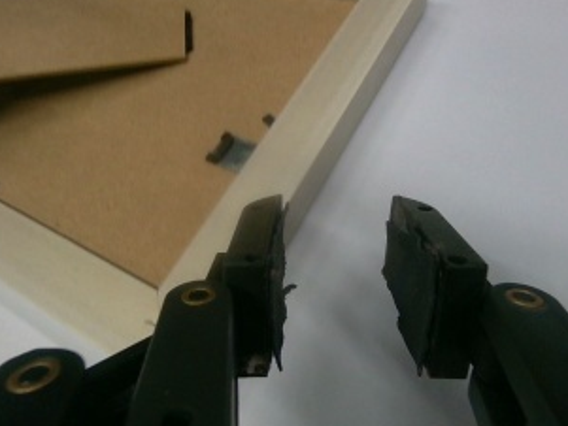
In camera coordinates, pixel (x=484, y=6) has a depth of 8 inches.
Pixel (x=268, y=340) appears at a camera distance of 3 inches.
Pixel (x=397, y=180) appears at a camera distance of 6 inches.
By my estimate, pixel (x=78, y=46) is 7 inches from the camera.
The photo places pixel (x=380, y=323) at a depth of 5 inches.
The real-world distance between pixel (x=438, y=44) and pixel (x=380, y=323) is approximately 5 inches.
